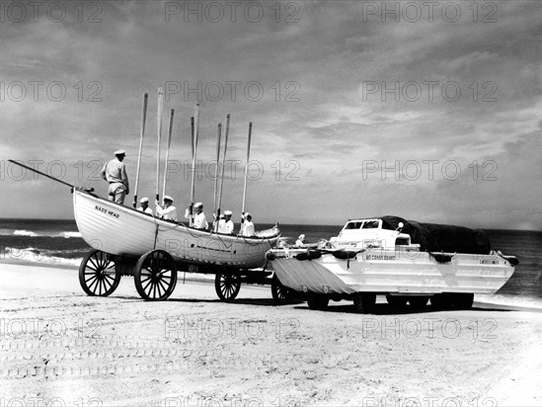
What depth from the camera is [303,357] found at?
940 centimetres

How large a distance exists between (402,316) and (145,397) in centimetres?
855

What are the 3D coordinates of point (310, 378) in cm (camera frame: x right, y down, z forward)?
(50, 221, 830)

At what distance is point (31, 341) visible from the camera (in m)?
9.44

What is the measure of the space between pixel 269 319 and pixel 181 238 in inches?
134

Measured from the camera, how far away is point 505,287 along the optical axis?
3212 centimetres

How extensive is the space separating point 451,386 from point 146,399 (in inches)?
151

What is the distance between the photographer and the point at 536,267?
152ft

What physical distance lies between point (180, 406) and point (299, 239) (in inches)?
391

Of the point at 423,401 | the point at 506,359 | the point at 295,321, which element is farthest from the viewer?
the point at 295,321

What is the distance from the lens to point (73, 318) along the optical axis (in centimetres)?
1164

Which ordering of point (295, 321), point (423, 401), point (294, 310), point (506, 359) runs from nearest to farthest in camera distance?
point (423, 401) < point (506, 359) < point (295, 321) < point (294, 310)

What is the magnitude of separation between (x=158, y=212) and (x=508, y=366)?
8.95 meters

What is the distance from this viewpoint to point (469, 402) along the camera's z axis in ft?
26.0

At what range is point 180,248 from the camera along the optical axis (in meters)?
15.3

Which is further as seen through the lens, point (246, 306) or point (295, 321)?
point (246, 306)

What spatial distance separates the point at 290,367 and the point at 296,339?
6.44 feet

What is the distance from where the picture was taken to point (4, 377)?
7.64 metres

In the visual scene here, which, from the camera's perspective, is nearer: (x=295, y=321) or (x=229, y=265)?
(x=295, y=321)

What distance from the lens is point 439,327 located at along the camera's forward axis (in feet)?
42.5

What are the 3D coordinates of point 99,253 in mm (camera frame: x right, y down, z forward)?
(-4352, 1264, 16580)

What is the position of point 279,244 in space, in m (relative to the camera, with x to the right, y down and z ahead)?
(0.22, 1.01, 16.21)

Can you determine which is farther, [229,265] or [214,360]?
[229,265]
